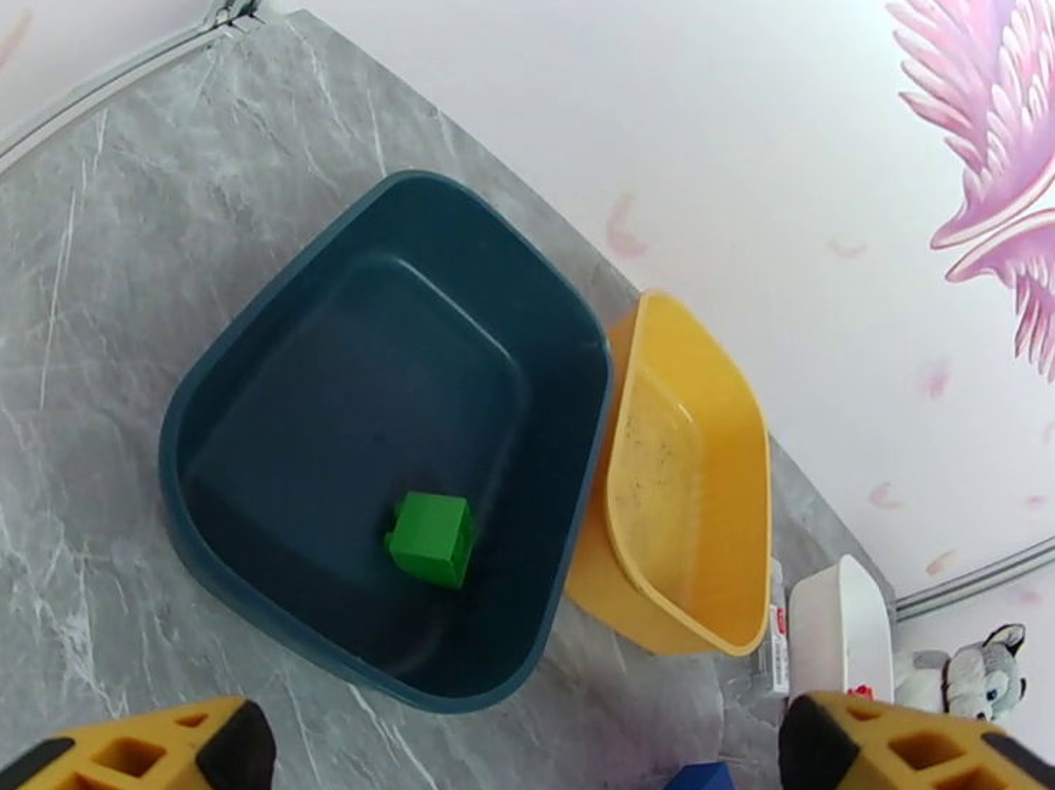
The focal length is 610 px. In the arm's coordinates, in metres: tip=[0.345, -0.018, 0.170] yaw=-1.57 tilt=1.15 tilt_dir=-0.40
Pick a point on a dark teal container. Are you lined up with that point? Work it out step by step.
Dark teal container: pixel (417, 355)
Going straight down, the gripper lands at: (258, 722)
Error right in the image ≈ 0.053 m
Error up in the image ≈ 0.197 m
Image right, in the arm's axes = (cos(yaw), sin(yaw)) = (cos(-1.57), sin(-1.57)) = (0.001, -1.000)
Image up, in the arm's axes = (-sin(yaw), cos(yaw)) = (1.000, 0.001)
Move = error right × image right + error up × image up = 0.053 × (0.001, -1.000) + 0.197 × (1.000, 0.001) = (0.197, -0.053) m
Target = tip + move = (0.345, -0.018) + (0.197, -0.053) = (0.542, -0.071) m
Length of the move = √(0.197² + (-0.053)²) = 0.204 m
Lined up (within 0.02 m)? 0.204 ≥ 0.02, so no
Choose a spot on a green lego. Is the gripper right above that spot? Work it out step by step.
Green lego: pixel (430, 543)
Going straight down, the gripper lands at: (258, 722)
Error right in the image ≈ 0.058 m
Error up in the image ≈ 0.086 m
Image right, in the arm's axes = (cos(yaw), sin(yaw)) = (cos(-1.57), sin(-1.57)) = (0.001, -1.000)
Image up, in the arm's axes = (-sin(yaw), cos(yaw)) = (1.000, 0.001)
Move = error right × image right + error up × image up = 0.058 × (0.001, -1.000) + 0.086 × (1.000, 0.001) = (0.086, -0.058) m
Target = tip + move = (0.345, -0.018) + (0.086, -0.058) = (0.431, -0.076) m
Length of the move = √(0.086² + (-0.058)²) = 0.104 m
Lined up (within 0.02 m)? 0.104 ≥ 0.02, so no
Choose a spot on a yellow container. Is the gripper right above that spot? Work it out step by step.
Yellow container: pixel (672, 551)
Going straight down, the gripper lands at: (258, 722)
Error right in the image ≈ 0.270 m
Error up in the image ≈ 0.136 m
Image right, in the arm's axes = (cos(yaw), sin(yaw)) = (cos(-1.57), sin(-1.57)) = (0.001, -1.000)
Image up, in the arm's axes = (-sin(yaw), cos(yaw)) = (1.000, 0.001)
Move = error right × image right + error up × image up = 0.270 × (0.001, -1.000) + 0.136 × (1.000, 0.001) = (0.136, -0.270) m
Target = tip + move = (0.345, -0.018) + (0.136, -0.270) = (0.481, -0.288) m
Length of the move = √(0.136² + (-0.270)²) = 0.302 m
Lined up (within 0.02 m)? 0.302 ≥ 0.02, so no
